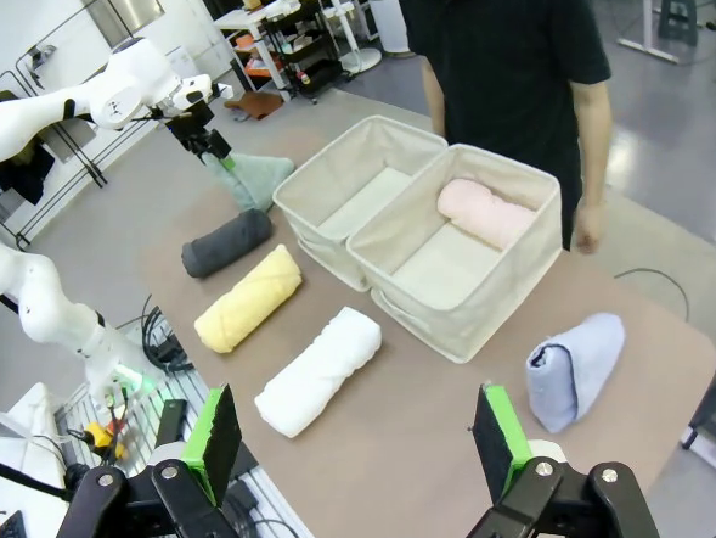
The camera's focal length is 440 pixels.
how far apart the surface at (30, 393) and the surface at (518, 60)
No need to be exact.
=> 147 cm
what's the real distance the surface at (597, 404) to the surface at (319, 300)
No need to be exact.
=> 50 cm
Length of the straight line joining the surface at (685, 248) and the surface at (41, 441)? No need to be exact.
=> 237 cm
the camera and the surface at (30, 393) more than 60 cm apart? Yes or no?
=> yes
Give me the range from the camera to the surface at (518, 60). No need to be exact.
=> 65 cm
